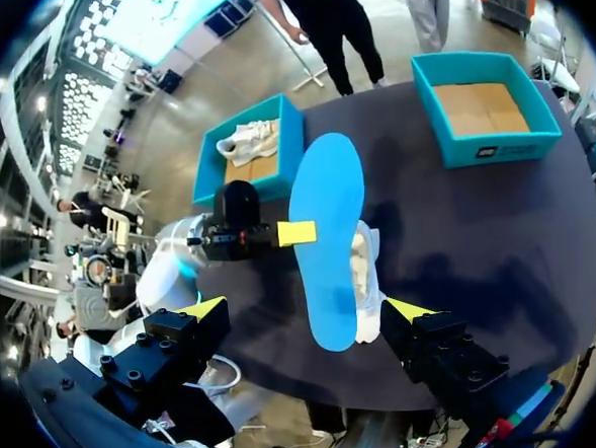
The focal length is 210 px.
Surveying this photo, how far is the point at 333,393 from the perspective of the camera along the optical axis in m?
0.460

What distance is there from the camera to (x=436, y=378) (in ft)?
0.156

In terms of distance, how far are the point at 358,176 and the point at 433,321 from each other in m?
0.171

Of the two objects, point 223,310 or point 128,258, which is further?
point 128,258

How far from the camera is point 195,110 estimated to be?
9.594 ft

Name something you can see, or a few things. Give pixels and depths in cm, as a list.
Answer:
- insole [331,233]: 22.1 cm

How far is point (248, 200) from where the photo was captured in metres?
0.295

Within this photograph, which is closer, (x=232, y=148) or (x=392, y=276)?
(x=392, y=276)

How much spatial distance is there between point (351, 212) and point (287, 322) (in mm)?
479

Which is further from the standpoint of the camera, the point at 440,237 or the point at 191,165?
the point at 191,165

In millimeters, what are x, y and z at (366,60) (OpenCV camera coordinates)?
(489, -1196, 1159)

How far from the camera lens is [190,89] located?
3.411 meters

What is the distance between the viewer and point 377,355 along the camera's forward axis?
17.22 inches

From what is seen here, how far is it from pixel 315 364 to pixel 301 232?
480 mm

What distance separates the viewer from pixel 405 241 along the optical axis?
468mm

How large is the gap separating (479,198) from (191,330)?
1.939ft

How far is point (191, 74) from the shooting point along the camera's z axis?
12.350 feet

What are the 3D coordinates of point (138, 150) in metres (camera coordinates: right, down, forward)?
(-4.203, -1.905, 4.177)
